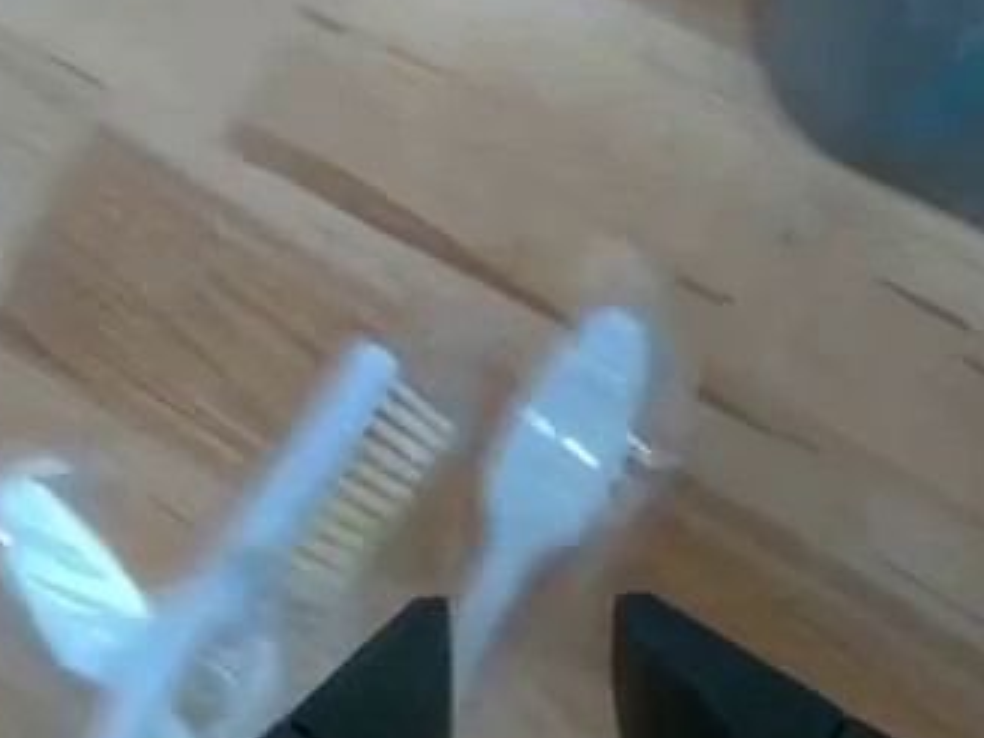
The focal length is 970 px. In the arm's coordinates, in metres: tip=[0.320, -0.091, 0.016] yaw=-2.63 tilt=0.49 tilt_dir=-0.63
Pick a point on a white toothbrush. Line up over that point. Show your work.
White toothbrush: pixel (541, 478)
Spot straight below the gripper: (571, 609)
Gap right in the picture ~ -0.004 m
Gap up in the picture ~ 0.018 m
Picture right, in the arm's axes = (cos(yaw), sin(yaw)) = (cos(-2.63), sin(-2.63)) = (-0.872, -0.490)
Picture up, in the arm's axes = (-sin(yaw), cos(yaw)) = (0.490, -0.872)
Move = gap right * picture right + gap up * picture up = -0.004 * (-0.872, -0.490) + 0.018 * (0.490, -0.872) = (0.012, -0.014) m
Target = tip + move = (0.320, -0.091) + (0.012, -0.014) = (0.332, -0.105) m
Distance to move = sqrt(0.012**2 + (-0.014)**2) = 0.018 m
Lined up before the move (within 0.02 m)? 0.018 < 0.02, so yes
